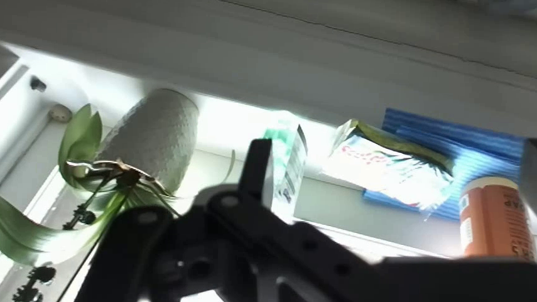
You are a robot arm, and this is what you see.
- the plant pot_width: 7.5 centimeters
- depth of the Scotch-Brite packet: 45.8 centimeters
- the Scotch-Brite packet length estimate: 12.6 centimeters
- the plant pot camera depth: 42.8 centimeters
